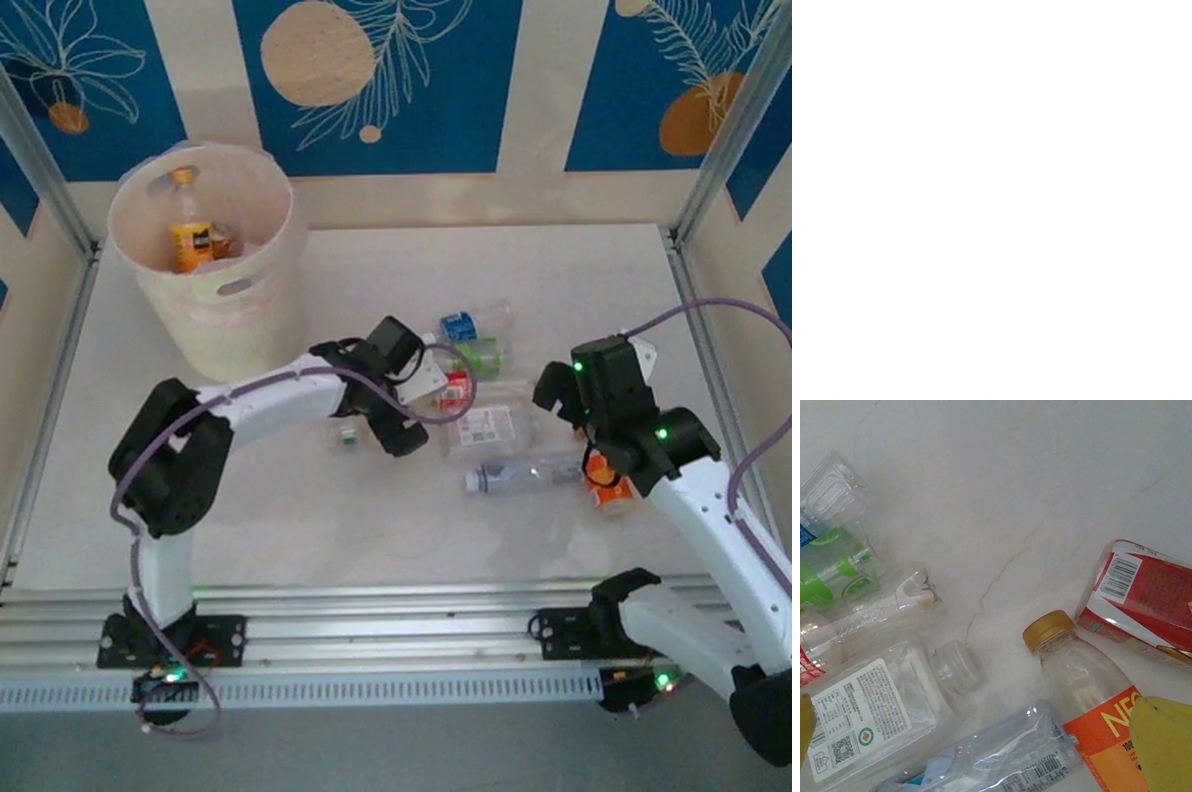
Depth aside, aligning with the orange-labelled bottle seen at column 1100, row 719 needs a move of 0.083 meters to the right and 0.091 meters down.
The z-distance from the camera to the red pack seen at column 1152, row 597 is 0.210 meters.
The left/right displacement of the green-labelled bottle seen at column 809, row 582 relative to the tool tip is 0.142 meters to the left.
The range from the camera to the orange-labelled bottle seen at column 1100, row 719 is 0.205 meters.
